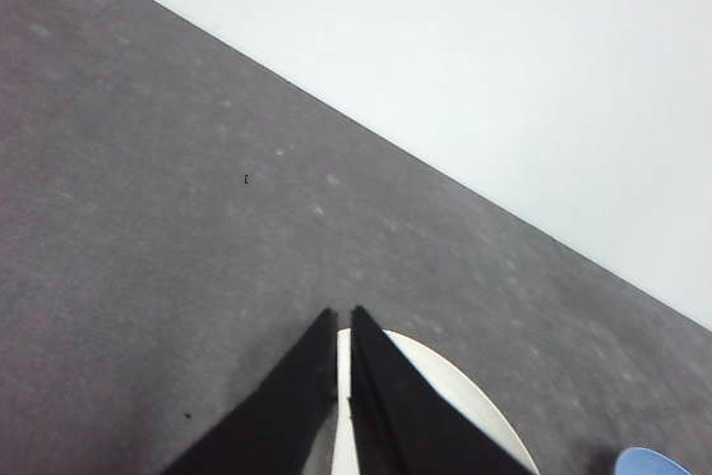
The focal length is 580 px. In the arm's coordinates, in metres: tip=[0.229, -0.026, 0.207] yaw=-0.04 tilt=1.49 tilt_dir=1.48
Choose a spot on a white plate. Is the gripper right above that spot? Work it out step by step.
White plate: pixel (458, 390)
Going straight down, the gripper lands: below the image
Offset right in the image ≈ 0.198 m
Offset up in the image ≈ 0.221 m
Image right, in the arm's axes = (cos(yaw), sin(yaw)) = (cos(-0.04), sin(-0.04)) = (0.999, -0.040)
Image up, in the arm's axes = (-sin(yaw), cos(yaw)) = (0.040, 0.999)
Move = offset right × image right + offset up × image up = 0.198 × (0.999, -0.040) + 0.221 × (0.040, 0.999) = (0.207, 0.213) m
Goal = tip + move = (0.229, -0.026) + (0.207, 0.213) = (0.436, 0.187) m
Length of the move = √(0.207² + 0.213²) = 0.297 m
Lined up (within 0.02 m)? 0.297 ≥ 0.02, so no
